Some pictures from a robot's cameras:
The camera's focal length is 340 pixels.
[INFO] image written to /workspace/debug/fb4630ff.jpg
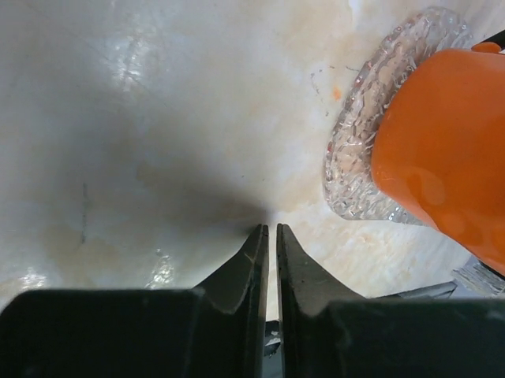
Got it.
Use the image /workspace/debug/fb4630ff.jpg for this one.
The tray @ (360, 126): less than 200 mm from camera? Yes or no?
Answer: yes
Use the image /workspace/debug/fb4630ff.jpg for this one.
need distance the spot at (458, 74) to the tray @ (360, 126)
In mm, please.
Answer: 45
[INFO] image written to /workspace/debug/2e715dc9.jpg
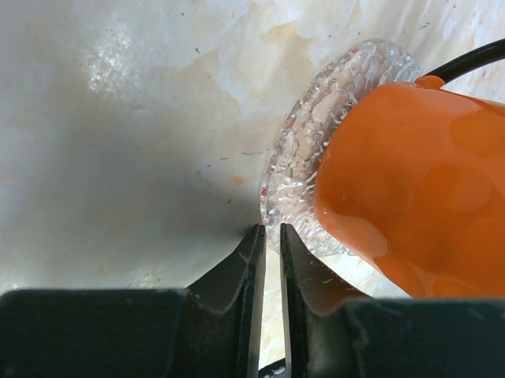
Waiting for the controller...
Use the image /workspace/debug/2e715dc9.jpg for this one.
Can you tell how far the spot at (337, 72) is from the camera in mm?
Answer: 136
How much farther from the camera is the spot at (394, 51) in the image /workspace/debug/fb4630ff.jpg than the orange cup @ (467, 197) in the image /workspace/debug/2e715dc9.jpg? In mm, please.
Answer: 38
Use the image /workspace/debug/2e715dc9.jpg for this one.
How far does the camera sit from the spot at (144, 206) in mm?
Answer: 106
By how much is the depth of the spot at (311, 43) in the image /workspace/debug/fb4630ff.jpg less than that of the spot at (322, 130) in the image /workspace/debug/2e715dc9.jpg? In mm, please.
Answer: 30
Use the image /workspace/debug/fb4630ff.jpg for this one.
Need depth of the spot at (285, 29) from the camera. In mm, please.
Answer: 106
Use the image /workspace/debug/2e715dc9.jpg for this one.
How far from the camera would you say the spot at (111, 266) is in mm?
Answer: 108
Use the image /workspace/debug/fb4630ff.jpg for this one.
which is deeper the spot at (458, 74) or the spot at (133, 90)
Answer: spot at (458, 74)
